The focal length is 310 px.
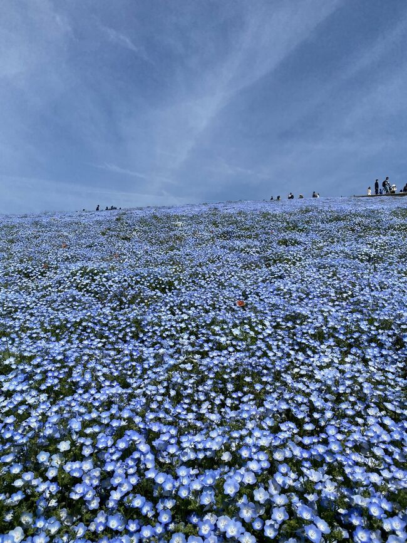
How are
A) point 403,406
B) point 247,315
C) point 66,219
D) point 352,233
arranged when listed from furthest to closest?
point 66,219, point 352,233, point 247,315, point 403,406

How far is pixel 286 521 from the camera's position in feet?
8.99

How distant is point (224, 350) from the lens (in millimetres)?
5477

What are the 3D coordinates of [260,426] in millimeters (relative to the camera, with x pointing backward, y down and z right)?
(-3840, 1924, 702)

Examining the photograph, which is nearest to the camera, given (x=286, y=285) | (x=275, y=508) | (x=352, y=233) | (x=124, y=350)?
(x=275, y=508)

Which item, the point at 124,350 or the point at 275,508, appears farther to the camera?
the point at 124,350

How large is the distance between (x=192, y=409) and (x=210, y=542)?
1.68 meters

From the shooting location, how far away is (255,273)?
379 inches

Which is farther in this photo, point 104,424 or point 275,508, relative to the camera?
point 104,424

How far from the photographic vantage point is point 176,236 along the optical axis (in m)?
15.0

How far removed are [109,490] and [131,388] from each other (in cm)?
150

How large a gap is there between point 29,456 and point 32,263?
29.2 ft

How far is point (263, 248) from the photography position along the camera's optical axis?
12367 mm

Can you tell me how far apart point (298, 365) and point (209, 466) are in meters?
2.35

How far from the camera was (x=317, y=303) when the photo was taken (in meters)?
7.21

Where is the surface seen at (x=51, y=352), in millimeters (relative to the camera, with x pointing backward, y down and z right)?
(-5418, 1412, -2666)

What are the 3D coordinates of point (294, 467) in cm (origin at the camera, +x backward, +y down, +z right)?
(-326, 206, 96)

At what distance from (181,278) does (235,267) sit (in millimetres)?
1979

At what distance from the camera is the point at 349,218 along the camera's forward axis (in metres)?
17.5

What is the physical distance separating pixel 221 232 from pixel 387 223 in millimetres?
8249

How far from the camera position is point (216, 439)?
3.50 meters

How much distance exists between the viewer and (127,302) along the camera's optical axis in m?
7.93

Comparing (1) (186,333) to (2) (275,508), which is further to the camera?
(1) (186,333)
